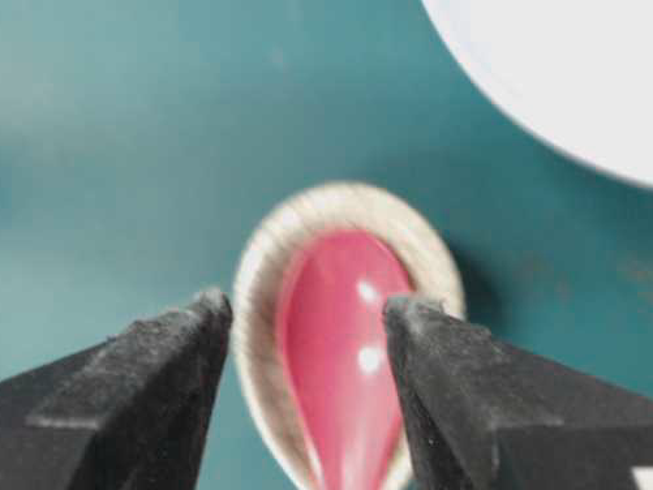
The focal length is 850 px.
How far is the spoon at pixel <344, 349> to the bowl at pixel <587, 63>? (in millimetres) 109
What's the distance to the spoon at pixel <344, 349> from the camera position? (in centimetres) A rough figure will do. 24
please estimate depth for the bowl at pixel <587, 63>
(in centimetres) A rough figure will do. 25
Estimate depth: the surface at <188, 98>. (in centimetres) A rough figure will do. 27
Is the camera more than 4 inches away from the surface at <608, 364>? Yes
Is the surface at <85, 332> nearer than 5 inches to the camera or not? No
